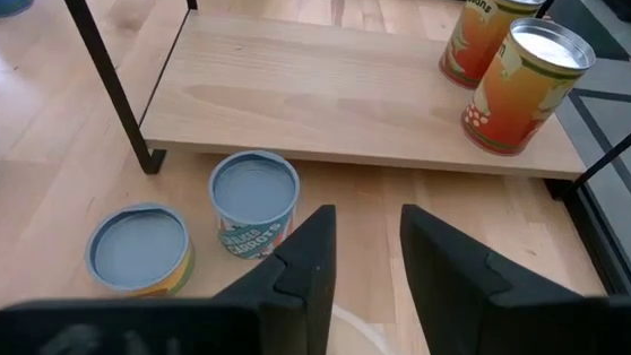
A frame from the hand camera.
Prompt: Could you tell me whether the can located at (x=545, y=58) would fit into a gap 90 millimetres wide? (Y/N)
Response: Y.

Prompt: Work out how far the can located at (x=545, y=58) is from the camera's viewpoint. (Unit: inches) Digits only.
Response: 10.6

